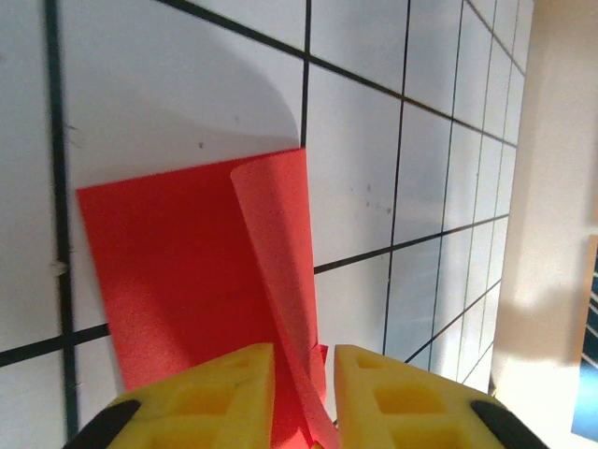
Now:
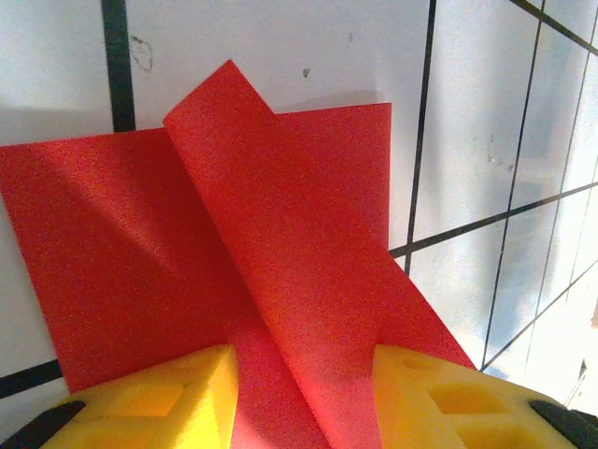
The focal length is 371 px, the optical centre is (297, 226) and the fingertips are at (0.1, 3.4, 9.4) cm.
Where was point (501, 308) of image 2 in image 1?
[394, 329]
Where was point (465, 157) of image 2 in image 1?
[345, 203]
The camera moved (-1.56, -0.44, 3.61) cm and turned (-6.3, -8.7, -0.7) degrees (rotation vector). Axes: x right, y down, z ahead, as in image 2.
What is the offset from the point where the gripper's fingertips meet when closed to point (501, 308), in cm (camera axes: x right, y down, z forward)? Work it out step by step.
Match in image 1: (394, 329)
Lens distortion: small
Corrected for the turn = (394, 329) rotated by (6.3, 8.7, 0.7) degrees = (453, 292)
Disparity in x = 453 - 501 = -48 px
Pixels from centre = 453 - 297 = 156 px
Depth = (focal length * move right - pixels from centre * move ahead) / disparity = (371 * (-1.56) - 156 * 3.61) / (-48) = (-578.76 - 563.16) / (-48) = -1141.92 / (-48) = 23.8 cm
Right of the camera = (x - centre x) * depth / focal length = (501 - 297) * 23.8 / 371 = 13.1 cm
Down from the camera = (y - centre y) * depth / focal length = (308 - 226) * 23.8 / 371 = 5.3 cm
Offset = (right, down, depth) - fingertips = (13.1, 5.3, 23.8) - (0.1, 3.4, 9.4) = (13.0, 1.9, 14.4) cm
Is that point where the fingertips would close? no
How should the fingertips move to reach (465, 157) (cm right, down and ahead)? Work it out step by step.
Match in image 1: (345, 203)
Lens distortion: small
Corrected for the turn = (345, 203) rotated by (6.3, 8.7, 0.7) degrees = (406, 161)
Disparity in x = 406 - 465 = -59 px
Pixels from centre = 406 - 297 = 109 px
Depth = (focal length * move right - pixels from centre * move ahead) / disparity = (371 * (-1.56) - 109 * 3.61) / (-59) = (-578.76 - 393.49) / (-59) = -972.25 / (-59) = 16.5 cm
Right of the camera = (x - centre x) * depth / focal length = (465 - 297) * 16.5 / 371 = 7.5 cm
Down from the camera = (y - centre y) * depth / focal length = (157 - 226) * 16.5 / 371 = -3.1 cm
Offset = (right, down, depth) - fingertips = (7.5, -3.1, 16.5) - (0.1, 3.4, 9.4) = (7.4, -6.5, 7.1) cm
Is that point where the fingertips would close? no
